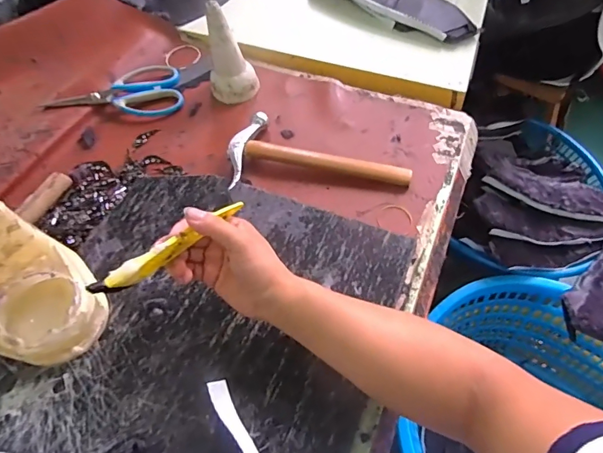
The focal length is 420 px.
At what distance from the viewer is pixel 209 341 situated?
0.455 metres

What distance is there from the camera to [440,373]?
14.04 inches

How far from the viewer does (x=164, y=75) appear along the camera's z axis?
0.677 metres

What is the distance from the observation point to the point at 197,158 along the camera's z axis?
1.983 ft

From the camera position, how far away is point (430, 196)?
1.715 ft

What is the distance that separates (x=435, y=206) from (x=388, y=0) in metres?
0.383

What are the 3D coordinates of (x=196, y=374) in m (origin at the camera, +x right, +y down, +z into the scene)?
(-0.096, 0.138, 0.440)

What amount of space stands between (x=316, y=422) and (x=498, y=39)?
91.8 centimetres

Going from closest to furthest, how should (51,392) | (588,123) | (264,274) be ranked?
(264,274) → (51,392) → (588,123)

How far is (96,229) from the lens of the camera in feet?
1.797

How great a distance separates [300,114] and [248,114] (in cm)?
7.9

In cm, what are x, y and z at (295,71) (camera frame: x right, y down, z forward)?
(-0.7, -25.1, 66.8)

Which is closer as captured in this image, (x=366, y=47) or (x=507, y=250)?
(x=366, y=47)

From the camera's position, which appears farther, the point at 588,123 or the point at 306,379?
the point at 588,123

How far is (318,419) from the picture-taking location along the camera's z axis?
0.405 m

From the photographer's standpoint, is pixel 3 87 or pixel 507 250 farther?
pixel 507 250

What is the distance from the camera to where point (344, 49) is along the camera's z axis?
668 mm

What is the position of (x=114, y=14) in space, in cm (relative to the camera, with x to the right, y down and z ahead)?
(-31.1, -36.3, 73.5)

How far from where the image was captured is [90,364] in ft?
1.511

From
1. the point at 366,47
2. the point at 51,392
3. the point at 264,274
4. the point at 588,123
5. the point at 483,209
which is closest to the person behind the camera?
the point at 264,274

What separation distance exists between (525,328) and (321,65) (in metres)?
0.710

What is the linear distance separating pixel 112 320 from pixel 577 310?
690 mm

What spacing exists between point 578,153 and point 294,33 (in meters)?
0.808
